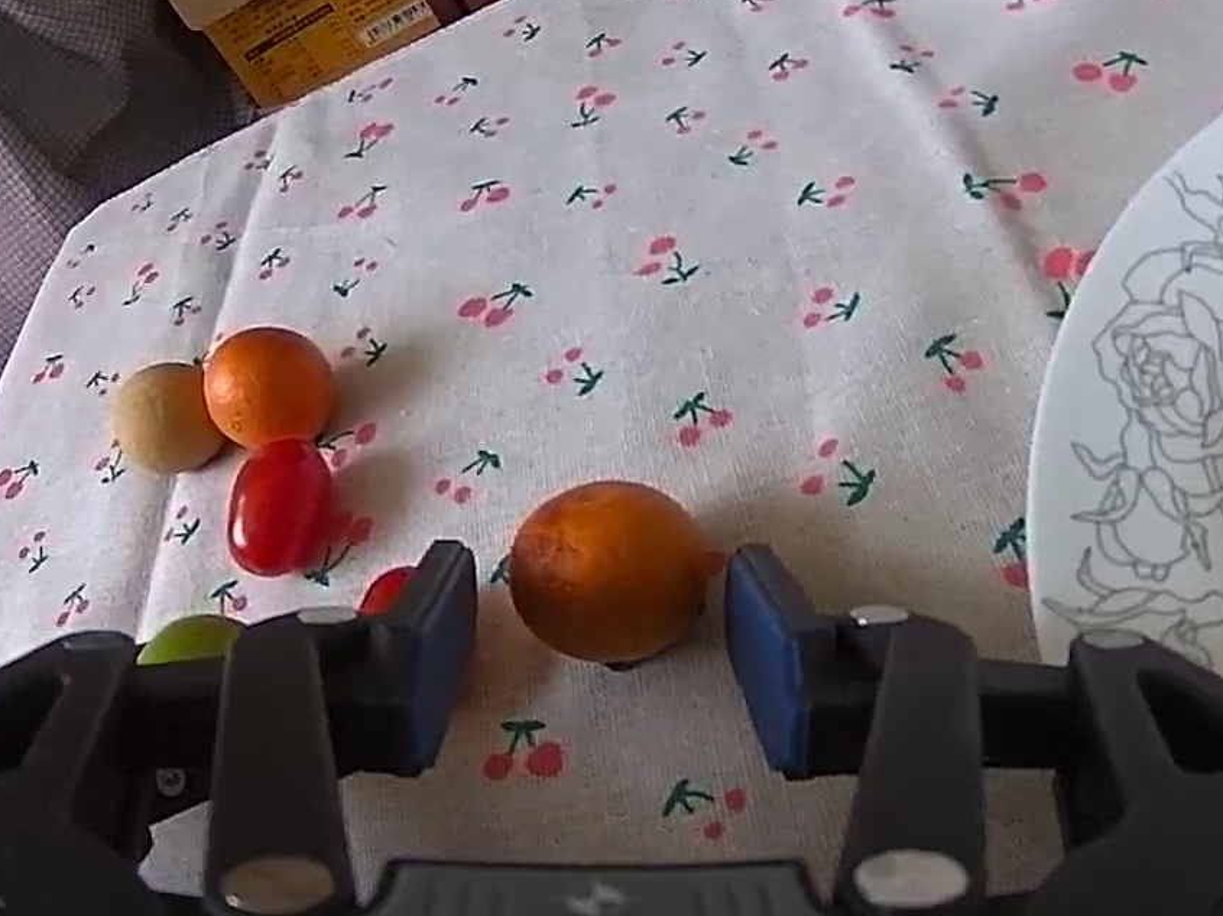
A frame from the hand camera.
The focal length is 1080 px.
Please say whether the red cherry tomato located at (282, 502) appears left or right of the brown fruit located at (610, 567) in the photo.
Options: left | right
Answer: left
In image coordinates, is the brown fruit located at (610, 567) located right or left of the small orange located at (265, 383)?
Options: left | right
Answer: right
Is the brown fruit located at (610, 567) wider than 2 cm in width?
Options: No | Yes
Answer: Yes
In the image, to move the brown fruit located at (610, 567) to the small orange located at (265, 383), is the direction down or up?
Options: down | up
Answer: up
